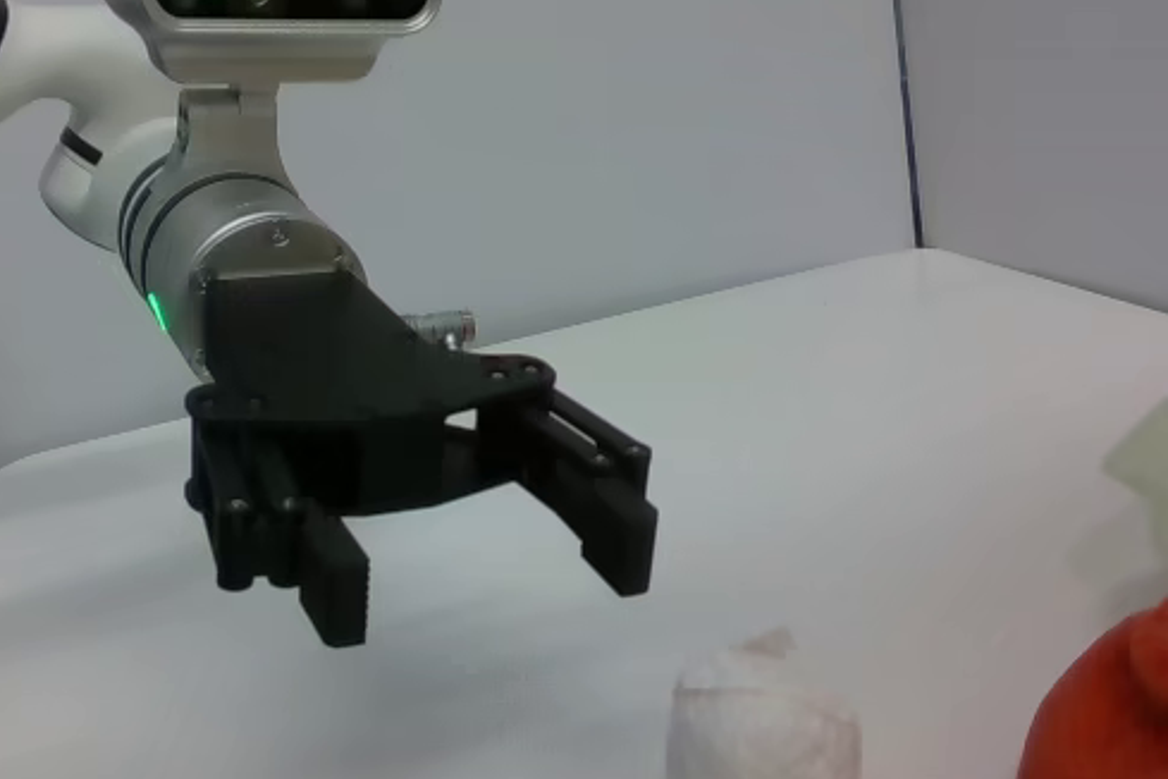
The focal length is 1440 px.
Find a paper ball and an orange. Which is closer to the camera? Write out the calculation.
Paper ball: pixel (763, 749), depth: about 39.7 cm
Orange: pixel (1109, 758), depth: about 34.9 cm
Depths: 34.9 < 39.7
Answer: orange
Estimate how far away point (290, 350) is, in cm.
38.7
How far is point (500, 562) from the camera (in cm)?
59.6
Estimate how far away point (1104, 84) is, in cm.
75.6
